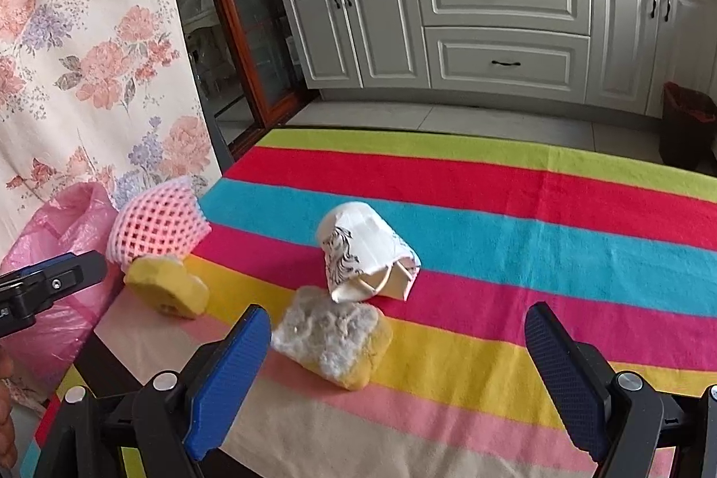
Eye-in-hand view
With respect to the crushed paper cup, where is the dark bin @ [690, 122] in depth from the camera: closer or farther?
farther
Relative to the striped cloth @ [448, 470], which way is the dark bin @ [690, 122] in the photo: right or left?
right
The dark bin @ [690, 122] is where the crushed paper cup has to end up. Which way does it move, left or right?
right
depth relative to the camera, the striped cloth @ [448, 470] vs the dark bin @ [690, 122]: farther or closer?
closer
Compared to the dark bin @ [690, 122], is the striped cloth @ [448, 470] down or up on screen?
down
